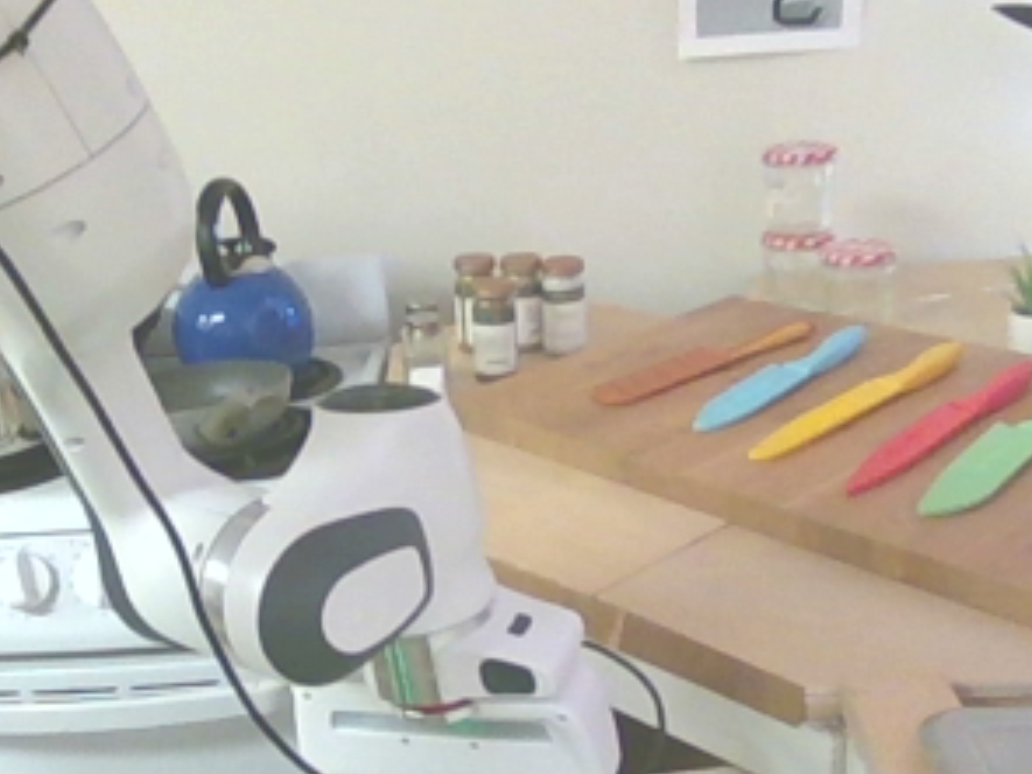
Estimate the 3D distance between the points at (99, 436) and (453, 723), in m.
0.272
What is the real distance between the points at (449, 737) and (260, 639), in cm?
18.3
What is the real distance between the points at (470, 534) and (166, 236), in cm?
26.7
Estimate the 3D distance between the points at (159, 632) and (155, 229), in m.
0.264
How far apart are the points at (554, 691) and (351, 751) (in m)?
0.152
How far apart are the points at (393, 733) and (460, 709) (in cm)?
5.0
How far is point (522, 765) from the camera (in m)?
0.806
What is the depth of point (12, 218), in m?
0.543
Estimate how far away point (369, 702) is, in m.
0.833
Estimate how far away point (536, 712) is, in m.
0.789
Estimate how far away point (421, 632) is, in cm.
76.2
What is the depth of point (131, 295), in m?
0.576
